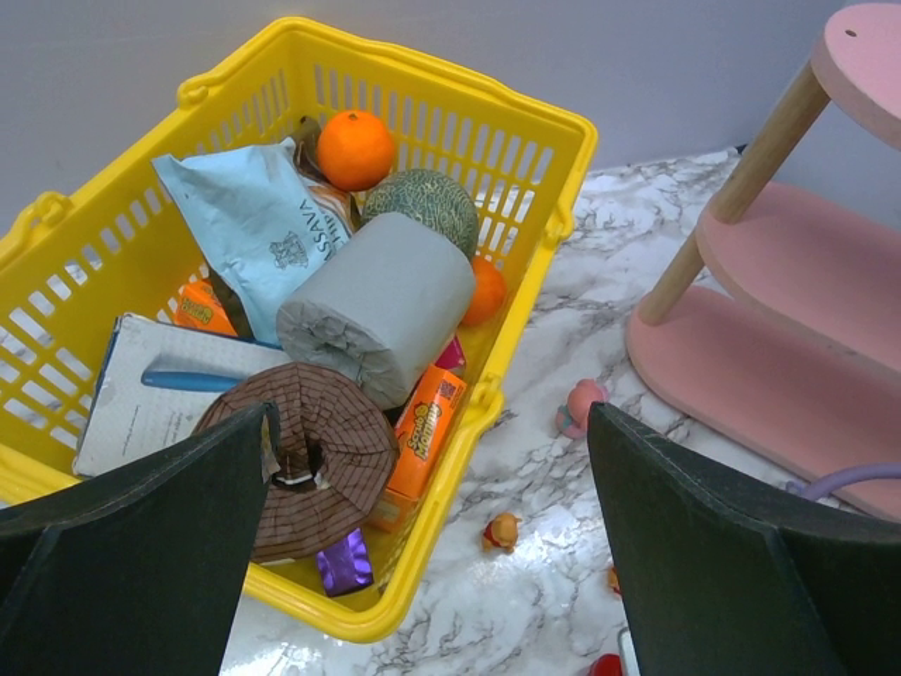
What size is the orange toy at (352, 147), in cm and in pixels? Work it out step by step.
True span ≈ 7.0 cm
Opposite edges: (332, 119), (377, 182)
Span in pixels = √((377 − 332)² + (182 − 119)²) = 77 px
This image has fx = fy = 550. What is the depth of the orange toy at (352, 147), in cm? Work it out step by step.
Depth = focal length × true span ÷ span in pixels = 550 × 7.0 ÷ 77 = 50.0 cm
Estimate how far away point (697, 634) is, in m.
0.08
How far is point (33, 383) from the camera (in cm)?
38.8
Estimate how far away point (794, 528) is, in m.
0.06
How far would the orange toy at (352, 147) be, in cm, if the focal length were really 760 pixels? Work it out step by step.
Depth = focal length × true span ÷ span in pixels = 760 × 7.0 ÷ 77 = 69.1 cm
